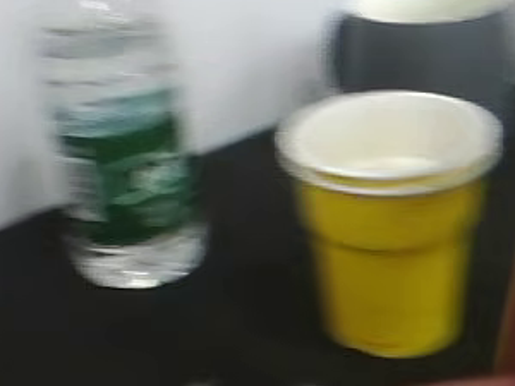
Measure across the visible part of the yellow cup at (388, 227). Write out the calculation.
True span ~ 10.3 cm
Edge pixels: (388, 91), (388, 355)
Span in pixels = 355 - 91 = 264 px
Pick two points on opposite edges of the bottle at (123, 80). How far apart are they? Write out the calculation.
True span ~ 5.6 cm
Edge pixels: (46, 95), (176, 71)
Span in pixels = sqrt((176 - 46)**2 + (95 - 71)**2) = 132 px
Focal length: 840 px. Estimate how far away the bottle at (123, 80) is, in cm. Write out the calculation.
Depth = focal length * true span / span in pixels = 840 * 5.6 / 132 = 35.6 cm
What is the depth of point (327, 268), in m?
0.320
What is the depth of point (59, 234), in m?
0.441
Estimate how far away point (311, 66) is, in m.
0.541
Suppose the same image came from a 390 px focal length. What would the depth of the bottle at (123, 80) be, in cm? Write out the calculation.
Depth = focal length * true span / span in pixels = 390 * 5.6 / 132 = 16.5 cm
